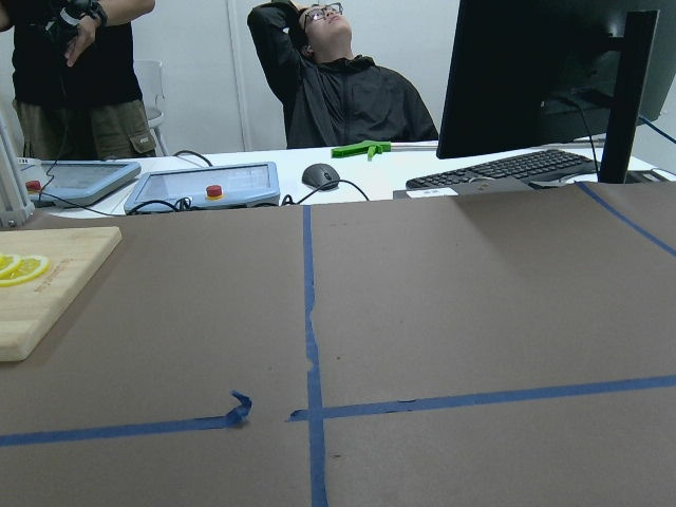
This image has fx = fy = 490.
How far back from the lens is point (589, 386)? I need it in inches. Maybe 14.2 inches.
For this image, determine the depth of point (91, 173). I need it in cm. Point (91, 173) sits about 111.3 centimetres away.
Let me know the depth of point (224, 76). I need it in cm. That's 240.7 centimetres.
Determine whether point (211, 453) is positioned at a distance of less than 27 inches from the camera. Yes
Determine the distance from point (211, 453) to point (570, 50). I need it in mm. Around 741 millimetres, point to point.
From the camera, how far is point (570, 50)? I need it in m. I'd say 0.733 metres.
